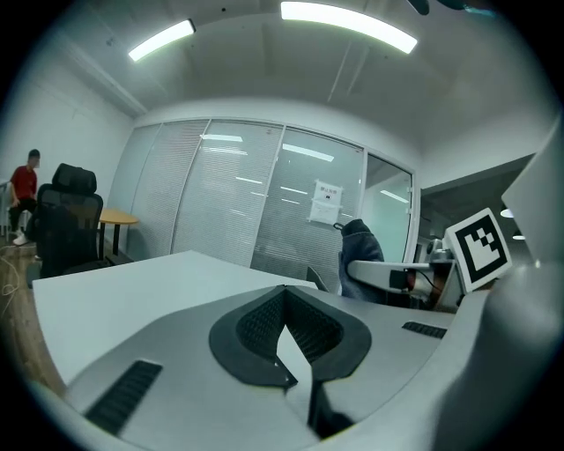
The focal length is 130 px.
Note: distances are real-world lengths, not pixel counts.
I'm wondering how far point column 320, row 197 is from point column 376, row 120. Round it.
6 feet.
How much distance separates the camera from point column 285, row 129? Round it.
6 feet.
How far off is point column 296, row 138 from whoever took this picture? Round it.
6 feet.
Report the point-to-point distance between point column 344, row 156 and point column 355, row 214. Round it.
3 feet.
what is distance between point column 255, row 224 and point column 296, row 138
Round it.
4 feet.
